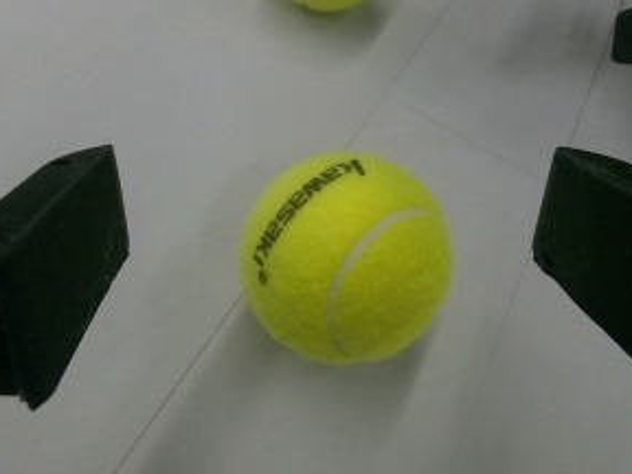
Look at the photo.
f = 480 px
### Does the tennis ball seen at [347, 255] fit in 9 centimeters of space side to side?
Yes

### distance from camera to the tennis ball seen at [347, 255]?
~5 inches

